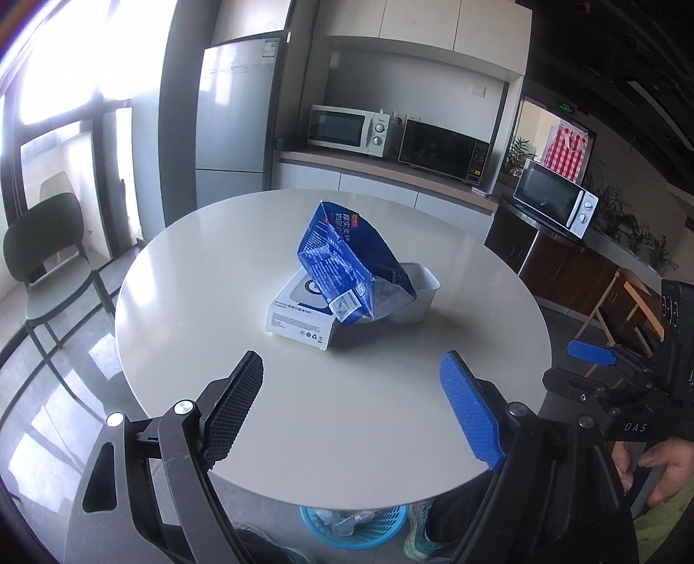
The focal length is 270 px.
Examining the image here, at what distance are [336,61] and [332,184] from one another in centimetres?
96.5

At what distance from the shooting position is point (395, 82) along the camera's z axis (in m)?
1.297

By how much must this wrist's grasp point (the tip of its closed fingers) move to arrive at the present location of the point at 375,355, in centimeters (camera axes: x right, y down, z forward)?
(2.8, 4.1, 15.8)

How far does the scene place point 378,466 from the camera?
184mm

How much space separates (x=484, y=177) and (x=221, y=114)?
56.54 inches

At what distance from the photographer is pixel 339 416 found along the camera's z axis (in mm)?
221

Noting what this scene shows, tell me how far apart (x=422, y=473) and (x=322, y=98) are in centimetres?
189.0

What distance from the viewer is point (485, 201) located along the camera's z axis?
1.092 metres

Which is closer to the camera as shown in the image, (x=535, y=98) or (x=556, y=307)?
(x=535, y=98)

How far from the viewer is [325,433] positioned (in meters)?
0.204

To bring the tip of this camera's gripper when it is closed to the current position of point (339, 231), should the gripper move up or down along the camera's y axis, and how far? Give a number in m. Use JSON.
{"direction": "up", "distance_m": 0.097}

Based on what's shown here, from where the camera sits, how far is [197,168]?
4.206ft

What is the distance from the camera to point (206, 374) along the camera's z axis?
0.227 m

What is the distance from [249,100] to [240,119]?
12.0 cm

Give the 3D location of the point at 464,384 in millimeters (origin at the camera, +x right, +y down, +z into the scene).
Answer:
(43, 36, 89)

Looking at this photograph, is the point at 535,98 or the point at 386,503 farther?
the point at 535,98

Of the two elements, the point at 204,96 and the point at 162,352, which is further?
the point at 204,96

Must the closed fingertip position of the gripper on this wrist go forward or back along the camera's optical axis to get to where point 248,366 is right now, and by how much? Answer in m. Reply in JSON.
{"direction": "back", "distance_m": 0.034}

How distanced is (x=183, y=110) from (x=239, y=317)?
1547 mm

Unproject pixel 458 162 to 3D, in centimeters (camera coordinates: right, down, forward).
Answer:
(53.9, -62.3, 115.7)

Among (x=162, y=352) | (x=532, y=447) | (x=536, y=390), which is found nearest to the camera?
(x=532, y=447)

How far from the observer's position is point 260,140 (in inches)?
45.73

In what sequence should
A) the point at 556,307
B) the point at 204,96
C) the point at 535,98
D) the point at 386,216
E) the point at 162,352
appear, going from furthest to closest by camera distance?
1. the point at 556,307
2. the point at 535,98
3. the point at 204,96
4. the point at 386,216
5. the point at 162,352

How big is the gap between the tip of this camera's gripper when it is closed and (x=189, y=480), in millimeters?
97

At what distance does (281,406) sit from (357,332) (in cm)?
13.0

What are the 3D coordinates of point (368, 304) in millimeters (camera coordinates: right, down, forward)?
(16, 17, 252)

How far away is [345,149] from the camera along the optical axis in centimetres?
130.4
